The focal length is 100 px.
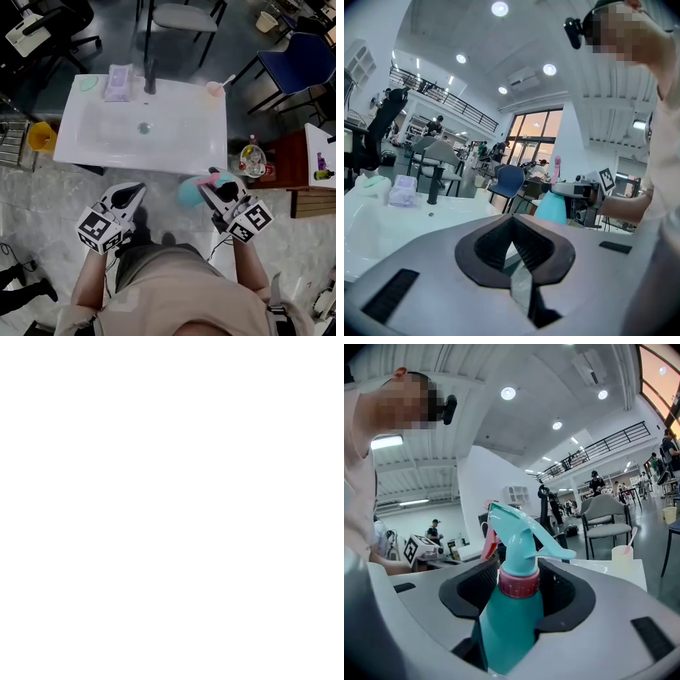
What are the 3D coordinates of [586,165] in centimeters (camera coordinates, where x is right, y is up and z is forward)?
(252.3, 7.4, 289.1)

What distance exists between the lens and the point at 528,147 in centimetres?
505.4

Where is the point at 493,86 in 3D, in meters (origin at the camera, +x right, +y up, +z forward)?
(-1.096, 4.905, 4.884)

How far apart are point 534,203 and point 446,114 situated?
19.186ft

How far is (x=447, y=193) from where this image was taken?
4.028 ft

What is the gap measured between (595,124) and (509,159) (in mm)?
4464

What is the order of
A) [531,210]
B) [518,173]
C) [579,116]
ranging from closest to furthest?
[531,210]
[518,173]
[579,116]

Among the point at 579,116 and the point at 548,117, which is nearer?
the point at 579,116

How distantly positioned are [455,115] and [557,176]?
613.2cm

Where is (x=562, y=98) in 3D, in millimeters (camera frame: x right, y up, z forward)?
(2405, 3251, 3819)

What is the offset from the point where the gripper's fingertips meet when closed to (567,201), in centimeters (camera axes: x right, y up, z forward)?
(14.5, -3.7, 13.3)

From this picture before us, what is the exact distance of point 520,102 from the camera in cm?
517.2

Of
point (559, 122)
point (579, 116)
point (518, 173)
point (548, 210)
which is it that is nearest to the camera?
point (548, 210)

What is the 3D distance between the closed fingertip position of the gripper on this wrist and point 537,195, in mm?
1566

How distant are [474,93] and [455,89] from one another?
1688 millimetres

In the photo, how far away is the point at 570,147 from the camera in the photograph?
3.374 m

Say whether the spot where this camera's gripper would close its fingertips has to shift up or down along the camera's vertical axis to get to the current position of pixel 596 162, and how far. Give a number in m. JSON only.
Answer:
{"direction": "up", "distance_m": 0.232}

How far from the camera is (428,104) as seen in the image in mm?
3512

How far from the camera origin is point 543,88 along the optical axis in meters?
4.154

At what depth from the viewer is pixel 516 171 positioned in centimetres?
155.9

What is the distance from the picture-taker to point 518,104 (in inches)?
212.64

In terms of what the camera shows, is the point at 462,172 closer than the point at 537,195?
Yes

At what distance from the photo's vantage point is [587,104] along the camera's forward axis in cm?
150.0

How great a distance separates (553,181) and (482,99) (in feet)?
24.118

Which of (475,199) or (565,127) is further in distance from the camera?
(565,127)

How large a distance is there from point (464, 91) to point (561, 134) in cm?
602.8

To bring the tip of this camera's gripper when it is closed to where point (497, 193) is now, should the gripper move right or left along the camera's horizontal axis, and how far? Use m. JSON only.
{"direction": "left", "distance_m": 0.189}
